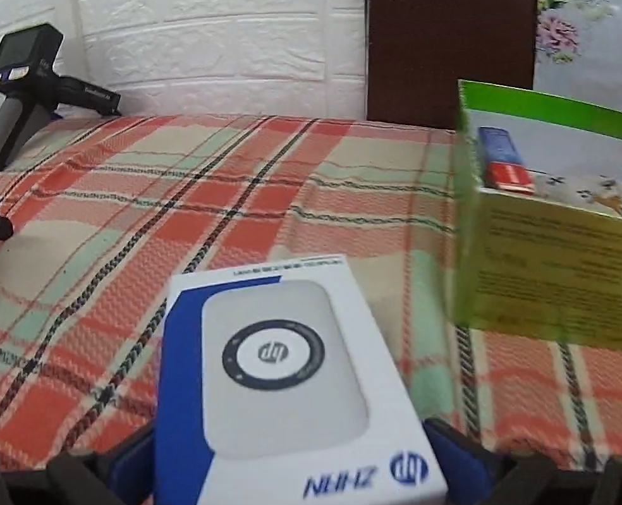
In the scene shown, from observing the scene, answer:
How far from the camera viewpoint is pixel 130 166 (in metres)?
0.378

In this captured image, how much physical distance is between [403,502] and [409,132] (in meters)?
0.395

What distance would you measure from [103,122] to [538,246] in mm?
501

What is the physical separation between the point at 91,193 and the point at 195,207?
95 mm

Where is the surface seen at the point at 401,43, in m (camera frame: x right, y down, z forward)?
(0.090, -0.211, 0.436)

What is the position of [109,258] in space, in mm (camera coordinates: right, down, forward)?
(-117, 1, 258)

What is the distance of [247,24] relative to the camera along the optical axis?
476mm

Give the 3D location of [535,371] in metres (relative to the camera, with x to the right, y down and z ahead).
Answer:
(0.092, 0.046, 0.173)

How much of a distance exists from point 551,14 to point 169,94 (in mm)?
433

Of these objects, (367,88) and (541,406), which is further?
(367,88)

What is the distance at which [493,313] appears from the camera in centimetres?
19.3

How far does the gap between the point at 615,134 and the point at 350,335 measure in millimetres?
310

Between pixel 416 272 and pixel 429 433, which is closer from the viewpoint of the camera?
pixel 429 433

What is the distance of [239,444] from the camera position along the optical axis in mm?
105

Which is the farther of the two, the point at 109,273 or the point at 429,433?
the point at 109,273

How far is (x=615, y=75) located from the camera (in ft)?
1.233

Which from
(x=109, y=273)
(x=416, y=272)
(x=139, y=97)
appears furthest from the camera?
(x=139, y=97)

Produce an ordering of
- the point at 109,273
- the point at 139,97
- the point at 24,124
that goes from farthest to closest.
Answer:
the point at 139,97 > the point at 24,124 > the point at 109,273

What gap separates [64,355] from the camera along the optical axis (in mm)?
193

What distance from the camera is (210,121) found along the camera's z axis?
1.577ft

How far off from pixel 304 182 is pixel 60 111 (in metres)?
0.414

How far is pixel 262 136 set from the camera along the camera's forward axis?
0.428 m

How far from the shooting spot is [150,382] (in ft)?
0.591
